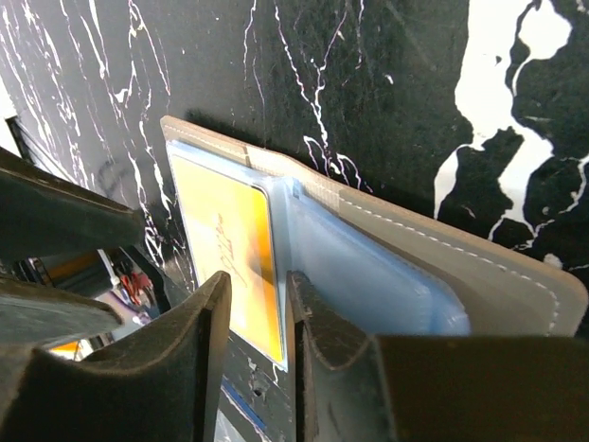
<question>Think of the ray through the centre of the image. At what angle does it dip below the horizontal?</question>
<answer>34 deg</answer>
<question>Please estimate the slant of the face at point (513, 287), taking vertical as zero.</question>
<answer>82 deg</answer>
